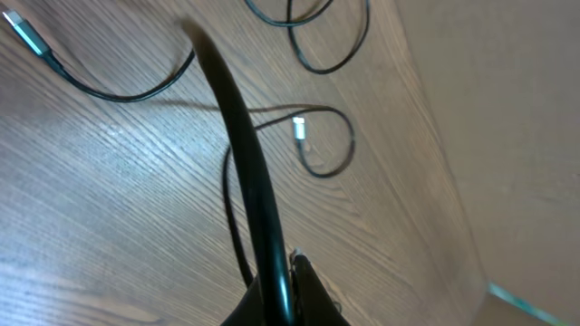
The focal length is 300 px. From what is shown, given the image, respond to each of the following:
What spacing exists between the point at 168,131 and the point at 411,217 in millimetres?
536

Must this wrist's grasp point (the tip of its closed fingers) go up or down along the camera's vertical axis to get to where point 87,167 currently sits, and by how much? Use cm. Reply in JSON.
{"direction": "up", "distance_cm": 3.0}

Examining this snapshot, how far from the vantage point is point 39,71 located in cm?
23.1

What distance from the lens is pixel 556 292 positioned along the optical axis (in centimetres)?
83.6

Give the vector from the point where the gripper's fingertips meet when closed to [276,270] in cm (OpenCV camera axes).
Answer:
(-0.2, -1.1, -3.3)

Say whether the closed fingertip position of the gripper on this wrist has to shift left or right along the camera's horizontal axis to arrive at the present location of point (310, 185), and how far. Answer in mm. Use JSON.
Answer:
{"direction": "right", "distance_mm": 29}

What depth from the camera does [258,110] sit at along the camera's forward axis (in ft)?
1.161

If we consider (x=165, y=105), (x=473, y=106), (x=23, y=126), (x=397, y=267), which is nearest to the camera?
(x=23, y=126)

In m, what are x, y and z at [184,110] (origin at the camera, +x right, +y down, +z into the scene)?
(-0.111, -0.055, 0.304)

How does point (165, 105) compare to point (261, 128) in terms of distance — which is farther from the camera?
point (261, 128)

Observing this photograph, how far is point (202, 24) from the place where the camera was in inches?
11.54

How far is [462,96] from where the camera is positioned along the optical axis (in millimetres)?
504

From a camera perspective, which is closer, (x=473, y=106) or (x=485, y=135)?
(x=473, y=106)

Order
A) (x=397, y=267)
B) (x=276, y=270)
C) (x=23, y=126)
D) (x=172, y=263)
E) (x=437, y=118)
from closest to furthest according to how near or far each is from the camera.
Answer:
(x=276, y=270)
(x=23, y=126)
(x=172, y=263)
(x=437, y=118)
(x=397, y=267)

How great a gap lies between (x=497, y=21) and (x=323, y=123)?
10.10 inches

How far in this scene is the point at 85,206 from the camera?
272mm

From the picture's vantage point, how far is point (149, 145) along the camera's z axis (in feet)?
0.958

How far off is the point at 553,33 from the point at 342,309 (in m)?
0.534

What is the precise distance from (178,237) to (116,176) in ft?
0.320

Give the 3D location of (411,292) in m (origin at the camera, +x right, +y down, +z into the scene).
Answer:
(0.302, 0.324, 0.733)

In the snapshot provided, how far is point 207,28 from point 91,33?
0.335ft

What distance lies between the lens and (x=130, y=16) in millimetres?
257

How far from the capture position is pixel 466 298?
1.001 metres

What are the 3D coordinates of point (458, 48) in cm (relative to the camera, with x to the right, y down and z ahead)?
(25.1, -17.4, 43.9)

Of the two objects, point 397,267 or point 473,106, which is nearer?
point 473,106

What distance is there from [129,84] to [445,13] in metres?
0.415

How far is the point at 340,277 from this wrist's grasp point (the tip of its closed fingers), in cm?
48.4
